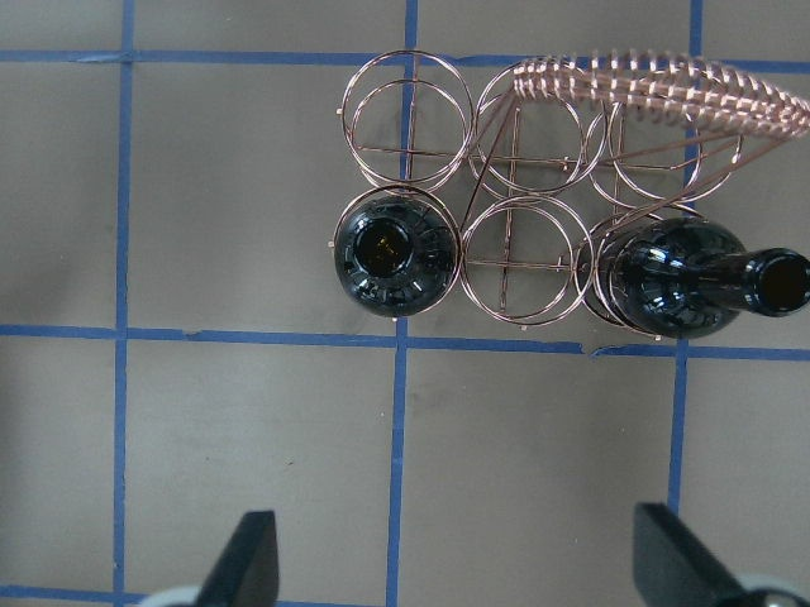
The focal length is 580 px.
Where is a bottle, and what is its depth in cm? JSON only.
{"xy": [679, 277], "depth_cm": 31.5}
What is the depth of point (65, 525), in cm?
52.1
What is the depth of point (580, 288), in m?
0.486
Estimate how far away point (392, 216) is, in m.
0.245
